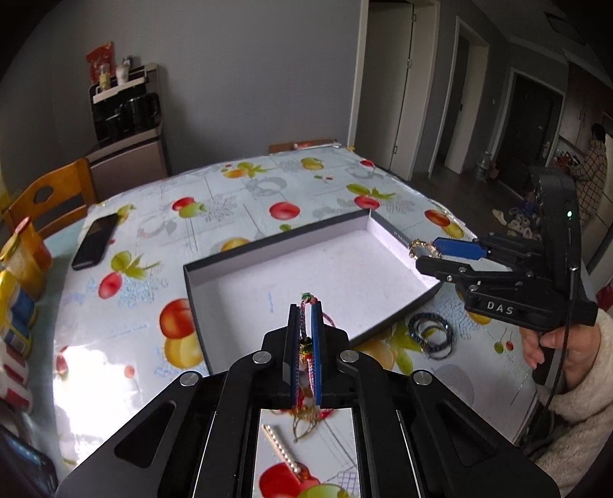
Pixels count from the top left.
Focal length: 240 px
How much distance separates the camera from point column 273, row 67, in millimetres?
Close to 1064 millimetres.
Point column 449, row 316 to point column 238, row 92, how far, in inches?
roughly 56.1 inches
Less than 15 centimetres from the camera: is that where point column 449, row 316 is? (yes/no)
no
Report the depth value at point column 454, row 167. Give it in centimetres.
Its depth is about 271.0 centimetres.
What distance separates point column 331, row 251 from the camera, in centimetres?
Approximately 34.3 centimetres.
